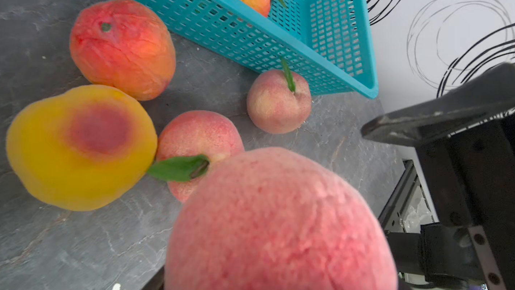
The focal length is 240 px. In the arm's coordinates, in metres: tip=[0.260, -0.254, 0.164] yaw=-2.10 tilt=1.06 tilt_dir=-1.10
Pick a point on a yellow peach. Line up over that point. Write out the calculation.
Yellow peach: at (78, 147)
Spot straight below the gripper: (142, 244)
Gap right in the picture ≈ -0.063 m
Gap up in the picture ≈ 0.052 m
Picture right, in the arm's axes = (cos(yaw), sin(yaw)) = (cos(-2.10), sin(-2.10)) = (-0.505, -0.863)
Picture up, in the arm's axes = (-sin(yaw), cos(yaw)) = (0.863, -0.505)
Move = gap right × picture right + gap up × picture up = -0.063 × (-0.505, -0.863) + 0.052 × (0.863, -0.505) = (0.077, 0.028) m
New position = tip + move = (0.260, -0.254) + (0.077, 0.028) = (0.337, -0.226) m
Length of the move = √(0.077² + 0.028²) = 0.082 m
Lined up to begin with (within 0.02 m)? 0.082 ≥ 0.02, so no
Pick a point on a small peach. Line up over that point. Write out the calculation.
Small peach: at (279, 102)
Spot straight below the gripper: (142, 244)
Gap right in the picture ≈ 0.098 m
Gap up in the picture ≈ 0.132 m
Picture right, in the arm's axes = (cos(yaw), sin(yaw)) = (cos(-2.10), sin(-2.10)) = (-0.505, -0.863)
Picture up, in the arm's axes = (-sin(yaw), cos(yaw)) = (0.863, -0.505)
Move = gap right × picture right + gap up × picture up = 0.098 × (-0.505, -0.863) + 0.132 × (0.863, -0.505) = (0.064, -0.151) m
New position = tip + move = (0.260, -0.254) + (0.064, -0.151) = (0.324, -0.405) m
Length of the move = √(0.064² + (-0.151)²) = 0.164 m
Lined up to begin with (within 0.02 m)? 0.164 ≥ 0.02, so no
